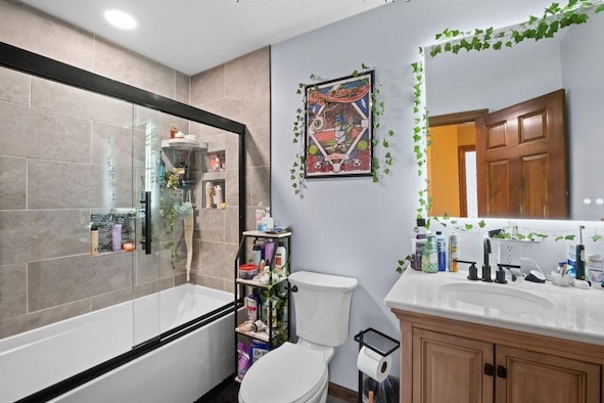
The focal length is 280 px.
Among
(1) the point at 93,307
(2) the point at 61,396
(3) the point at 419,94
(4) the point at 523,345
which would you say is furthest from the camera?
(1) the point at 93,307

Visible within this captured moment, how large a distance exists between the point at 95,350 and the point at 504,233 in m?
2.57

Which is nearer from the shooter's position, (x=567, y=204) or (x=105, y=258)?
(x=567, y=204)

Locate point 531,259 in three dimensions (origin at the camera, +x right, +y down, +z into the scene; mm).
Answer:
(1143, 288, 1373)

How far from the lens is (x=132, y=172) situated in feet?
6.63

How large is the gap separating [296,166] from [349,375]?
1474mm

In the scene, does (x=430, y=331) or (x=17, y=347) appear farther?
(x=17, y=347)

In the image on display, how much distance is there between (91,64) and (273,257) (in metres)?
1.91

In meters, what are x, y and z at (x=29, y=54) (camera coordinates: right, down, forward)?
(-1.13, -0.61, 1.17)

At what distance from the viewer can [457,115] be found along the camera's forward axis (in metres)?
1.56

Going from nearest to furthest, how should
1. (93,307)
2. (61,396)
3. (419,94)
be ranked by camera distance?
(61,396) < (419,94) < (93,307)

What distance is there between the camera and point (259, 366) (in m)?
1.45

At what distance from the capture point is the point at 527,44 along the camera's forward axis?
4.57 ft

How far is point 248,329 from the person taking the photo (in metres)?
1.94

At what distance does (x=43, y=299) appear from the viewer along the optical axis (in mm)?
1792

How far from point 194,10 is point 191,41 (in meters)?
0.37

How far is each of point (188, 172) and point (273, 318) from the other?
1490 mm

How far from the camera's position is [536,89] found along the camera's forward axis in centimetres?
137

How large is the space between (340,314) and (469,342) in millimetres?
796

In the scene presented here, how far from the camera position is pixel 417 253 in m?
1.51

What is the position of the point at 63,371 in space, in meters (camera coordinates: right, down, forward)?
(-1.37, 0.98, 1.60)

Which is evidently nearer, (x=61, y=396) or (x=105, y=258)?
(x=61, y=396)

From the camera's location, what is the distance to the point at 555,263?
1.33 meters
